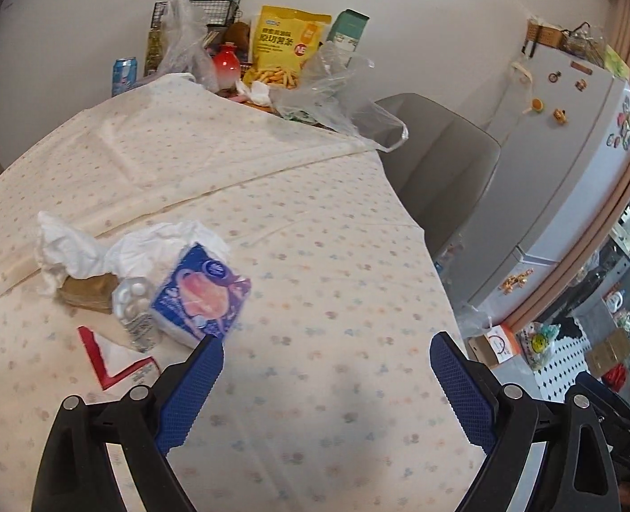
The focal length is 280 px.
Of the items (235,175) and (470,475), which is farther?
(235,175)

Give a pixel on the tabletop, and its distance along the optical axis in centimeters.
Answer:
(325, 243), 29.1 centimeters

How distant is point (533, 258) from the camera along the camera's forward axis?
859 mm

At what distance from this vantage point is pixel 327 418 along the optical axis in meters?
0.162

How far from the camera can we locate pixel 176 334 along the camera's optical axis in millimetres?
156

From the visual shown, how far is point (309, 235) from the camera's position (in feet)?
0.962

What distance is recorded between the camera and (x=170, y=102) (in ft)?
1.253

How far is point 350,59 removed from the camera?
0.351 meters

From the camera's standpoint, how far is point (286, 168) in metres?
0.383

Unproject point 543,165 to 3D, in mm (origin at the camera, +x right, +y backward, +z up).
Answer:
(851, -721, 346)

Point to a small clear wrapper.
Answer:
[133, 308]

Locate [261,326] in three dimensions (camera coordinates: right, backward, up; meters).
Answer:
(-0.040, -0.202, -0.053)

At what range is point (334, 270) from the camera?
0.266 meters

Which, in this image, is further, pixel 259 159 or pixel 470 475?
pixel 259 159

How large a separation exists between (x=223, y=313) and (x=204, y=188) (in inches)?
6.57

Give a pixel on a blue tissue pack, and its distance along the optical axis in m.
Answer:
[200,294], 0.173 m

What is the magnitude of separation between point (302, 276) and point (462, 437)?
0.668 ft

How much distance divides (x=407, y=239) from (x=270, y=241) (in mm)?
183

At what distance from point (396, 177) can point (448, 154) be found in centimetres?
17.4

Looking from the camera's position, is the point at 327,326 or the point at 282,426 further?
the point at 327,326
